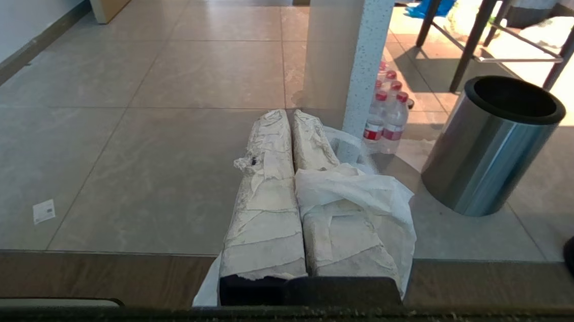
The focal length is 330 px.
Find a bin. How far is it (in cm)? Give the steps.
Position in the image: (494, 149)
Endpoints: (442, 204), (527, 82)
Size in the image = √((527 − 442)² + (204 − 82)²) = 149 px
Physical size ≈ 37.6 cm
Distance from the camera = focal length × physical size / size in the image = 330 × 37.6 / 149 = 83.3 cm
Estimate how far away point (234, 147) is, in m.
1.111
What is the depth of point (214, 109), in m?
1.278
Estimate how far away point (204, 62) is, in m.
1.564
